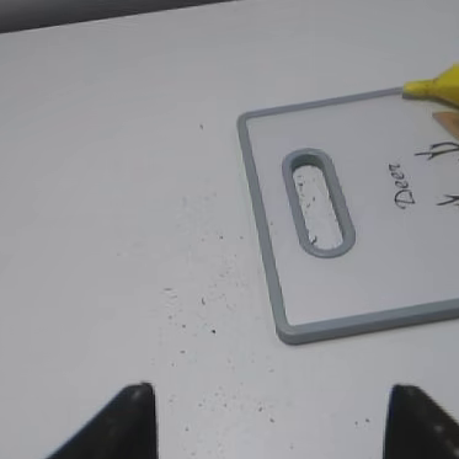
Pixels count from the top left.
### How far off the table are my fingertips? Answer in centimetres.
21.8

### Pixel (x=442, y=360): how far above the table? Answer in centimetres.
0.0

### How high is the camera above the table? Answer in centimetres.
33.5

